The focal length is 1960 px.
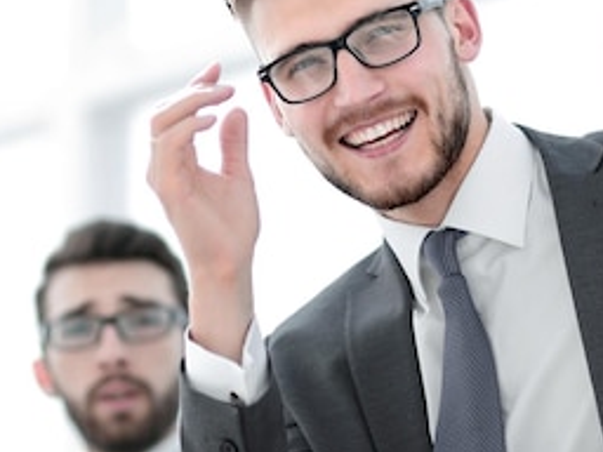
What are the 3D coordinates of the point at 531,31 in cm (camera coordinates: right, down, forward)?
(53, -45, 463)

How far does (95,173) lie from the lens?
5581 millimetres

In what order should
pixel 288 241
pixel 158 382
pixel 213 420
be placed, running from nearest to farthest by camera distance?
pixel 213 420
pixel 158 382
pixel 288 241

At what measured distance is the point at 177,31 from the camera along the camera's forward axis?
17.8 ft

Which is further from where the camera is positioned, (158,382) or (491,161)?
(158,382)

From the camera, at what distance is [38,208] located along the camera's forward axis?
5889 millimetres

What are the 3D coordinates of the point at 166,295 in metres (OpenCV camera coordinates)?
(-0.27, 0.14, 3.84)

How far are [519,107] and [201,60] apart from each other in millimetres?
1098

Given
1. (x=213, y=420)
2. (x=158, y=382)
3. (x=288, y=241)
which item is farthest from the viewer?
(x=288, y=241)

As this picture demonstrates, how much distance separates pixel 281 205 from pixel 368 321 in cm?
266

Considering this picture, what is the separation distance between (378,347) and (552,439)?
25 centimetres

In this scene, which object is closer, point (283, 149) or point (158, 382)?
point (158, 382)

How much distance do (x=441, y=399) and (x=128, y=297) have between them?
1.58 m

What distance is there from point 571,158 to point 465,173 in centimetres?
13

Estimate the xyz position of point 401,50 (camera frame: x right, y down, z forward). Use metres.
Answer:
(0.12, -0.21, 2.37)

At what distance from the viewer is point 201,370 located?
87.1 inches

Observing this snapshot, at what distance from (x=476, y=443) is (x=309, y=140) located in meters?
0.42

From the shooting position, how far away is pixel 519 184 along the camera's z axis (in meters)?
2.42

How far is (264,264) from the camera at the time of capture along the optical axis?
16.6 ft

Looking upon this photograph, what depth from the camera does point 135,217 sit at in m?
5.54

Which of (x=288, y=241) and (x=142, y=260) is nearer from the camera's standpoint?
(x=142, y=260)

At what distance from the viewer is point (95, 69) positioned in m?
5.63

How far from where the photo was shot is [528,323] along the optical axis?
92.2 inches
